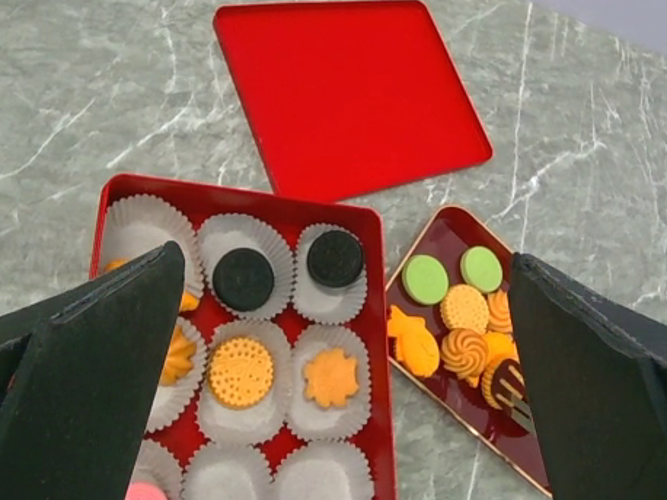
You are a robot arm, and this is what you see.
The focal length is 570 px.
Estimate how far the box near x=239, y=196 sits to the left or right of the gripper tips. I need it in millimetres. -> 86 millimetres left
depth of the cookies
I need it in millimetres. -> 399 millimetres
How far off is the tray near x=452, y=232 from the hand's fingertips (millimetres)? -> 402 millimetres
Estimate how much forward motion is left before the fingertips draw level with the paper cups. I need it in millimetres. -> 13 millimetres
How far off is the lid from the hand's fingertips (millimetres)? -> 415 millimetres
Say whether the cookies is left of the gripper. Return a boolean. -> true
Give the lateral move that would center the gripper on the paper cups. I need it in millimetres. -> 84 millimetres left
